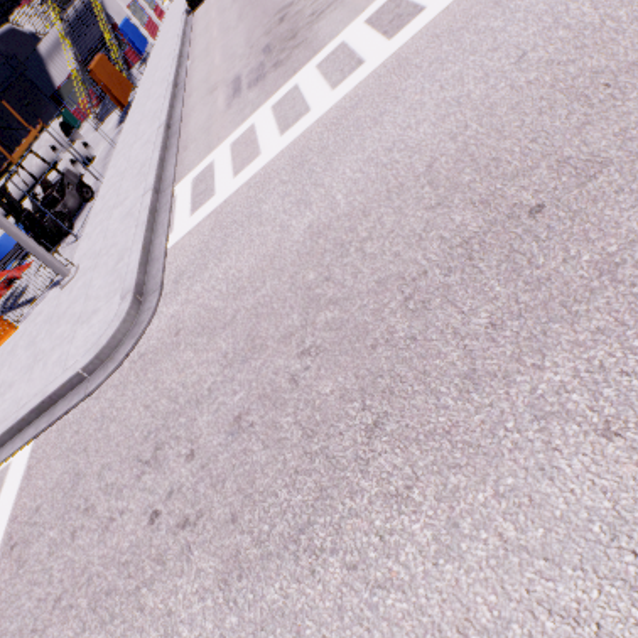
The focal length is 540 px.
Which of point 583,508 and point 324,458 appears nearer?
point 583,508

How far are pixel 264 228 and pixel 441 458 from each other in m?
4.79

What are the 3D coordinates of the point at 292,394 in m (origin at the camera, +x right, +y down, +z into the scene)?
(-0.25, 0.69, 4.79)

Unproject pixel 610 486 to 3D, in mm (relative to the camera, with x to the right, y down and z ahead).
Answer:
(1434, 858, 2819)

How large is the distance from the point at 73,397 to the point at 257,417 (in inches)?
171

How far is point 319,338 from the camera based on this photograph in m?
5.10

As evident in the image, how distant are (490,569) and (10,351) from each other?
11.5m

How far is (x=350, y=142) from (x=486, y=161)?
2.60 meters

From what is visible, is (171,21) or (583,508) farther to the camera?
(171,21)

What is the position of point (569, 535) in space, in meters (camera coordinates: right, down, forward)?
(1.23, 1.10, 2.76)

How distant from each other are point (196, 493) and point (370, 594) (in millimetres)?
2118

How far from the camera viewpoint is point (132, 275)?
893cm

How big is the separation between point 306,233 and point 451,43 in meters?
3.10

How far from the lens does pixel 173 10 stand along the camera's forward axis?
43.8 metres

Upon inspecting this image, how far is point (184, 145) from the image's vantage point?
13775 millimetres

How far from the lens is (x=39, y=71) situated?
37538 millimetres

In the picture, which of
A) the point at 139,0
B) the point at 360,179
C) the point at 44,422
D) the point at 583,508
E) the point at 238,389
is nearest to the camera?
the point at 583,508

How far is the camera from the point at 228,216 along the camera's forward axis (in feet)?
28.4

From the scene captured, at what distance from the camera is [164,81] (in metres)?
21.7

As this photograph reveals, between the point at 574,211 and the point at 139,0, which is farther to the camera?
the point at 139,0

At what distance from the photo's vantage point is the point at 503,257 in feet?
14.4

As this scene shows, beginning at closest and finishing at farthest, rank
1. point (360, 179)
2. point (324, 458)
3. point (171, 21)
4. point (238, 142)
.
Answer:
point (324, 458) → point (360, 179) → point (238, 142) → point (171, 21)

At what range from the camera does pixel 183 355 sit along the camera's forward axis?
21.6 feet
